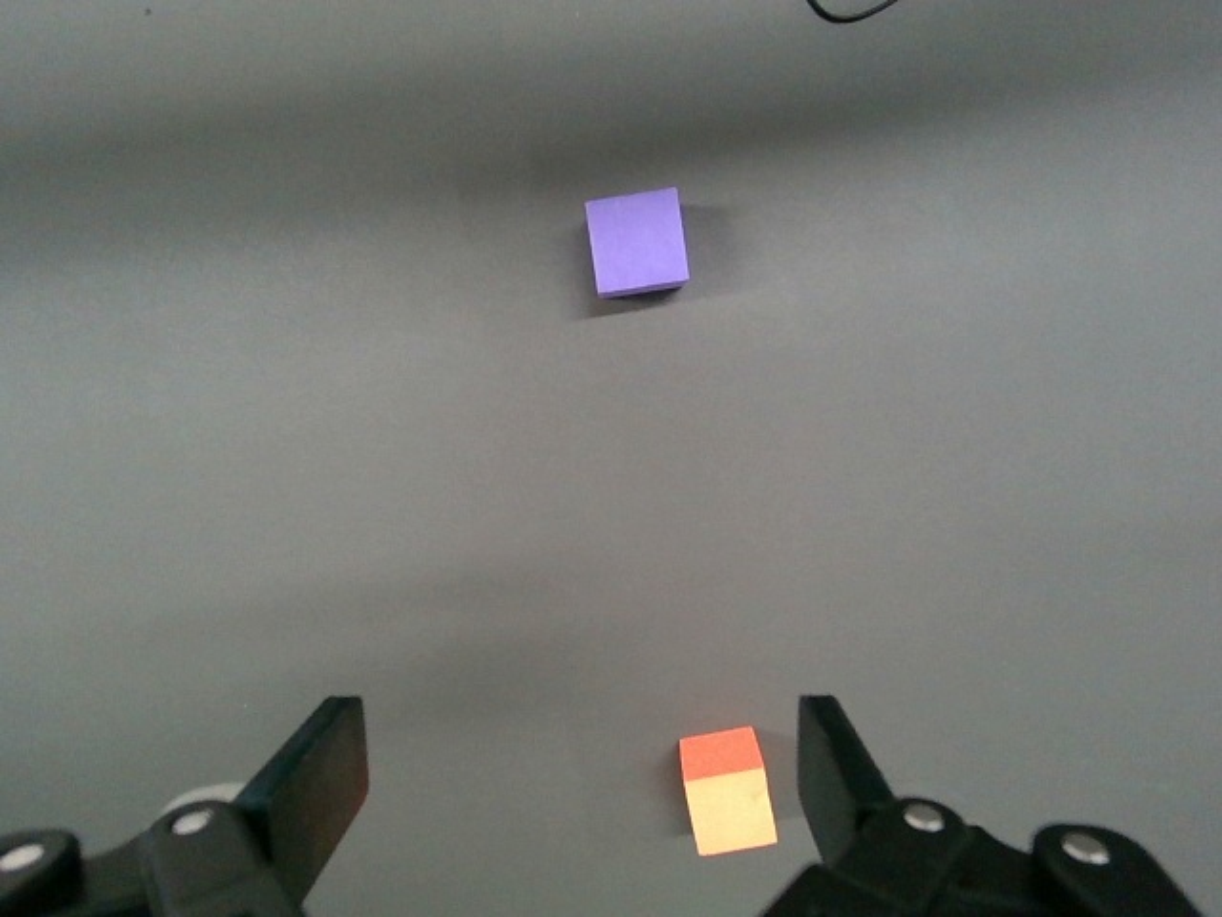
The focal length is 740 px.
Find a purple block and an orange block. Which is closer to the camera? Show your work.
Purple block: at (638, 249), depth ≈ 48.1 cm
Orange block: at (722, 763), depth ≈ 55.7 cm
Depths: 48.1 < 55.7
Closer to the camera: purple block
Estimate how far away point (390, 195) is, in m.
0.540
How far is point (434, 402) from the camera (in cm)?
56.2
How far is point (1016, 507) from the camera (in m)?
0.562
